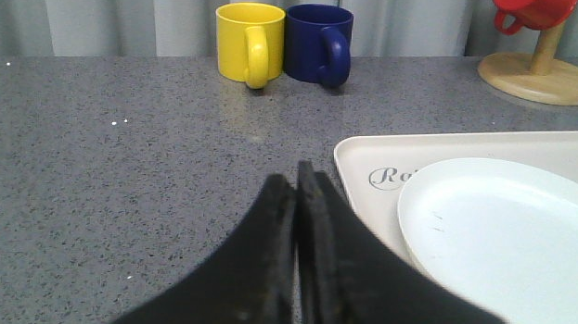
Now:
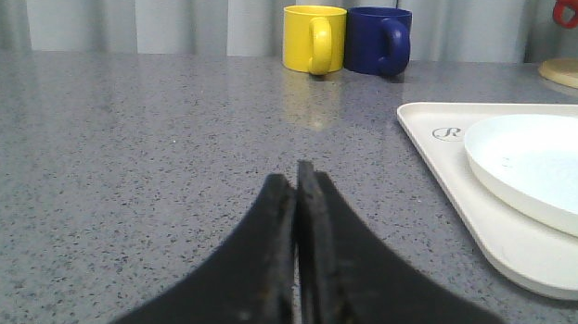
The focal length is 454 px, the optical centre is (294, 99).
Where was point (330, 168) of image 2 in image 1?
hidden
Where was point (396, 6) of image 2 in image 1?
[338, 4]
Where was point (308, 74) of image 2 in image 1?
[244, 85]
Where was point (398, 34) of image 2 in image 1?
[338, 46]
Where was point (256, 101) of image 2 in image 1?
[186, 134]
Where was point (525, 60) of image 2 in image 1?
[466, 53]
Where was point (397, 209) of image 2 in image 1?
hidden
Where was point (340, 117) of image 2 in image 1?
[275, 156]
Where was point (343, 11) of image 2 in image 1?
[281, 15]
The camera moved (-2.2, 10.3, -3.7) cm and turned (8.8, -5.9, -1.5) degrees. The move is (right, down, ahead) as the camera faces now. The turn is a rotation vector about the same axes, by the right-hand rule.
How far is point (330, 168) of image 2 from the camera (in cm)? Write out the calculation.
In image 1: hidden, so can't triangulate
Depth by eye ≈ 35.5 cm
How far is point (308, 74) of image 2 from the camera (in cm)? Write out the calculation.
In image 1: (244, 85)
Lens distortion: small
Without the rotation = (244, 85) rotated by (-8.8, 5.9, 1.5) degrees = (290, 154)
Disparity in y = 154 - 74 = 80 px
Pixels from centre = 154 - 99 = 55 px
Depth = (focal length * move down - pixels from centre * move ahead) / disparity = (454 * 10.3 - 55 * (-3.7)) / 80 = (4676.2 - (-203.5)) / 80 = 4879.7 / 80 = 61.0 cm
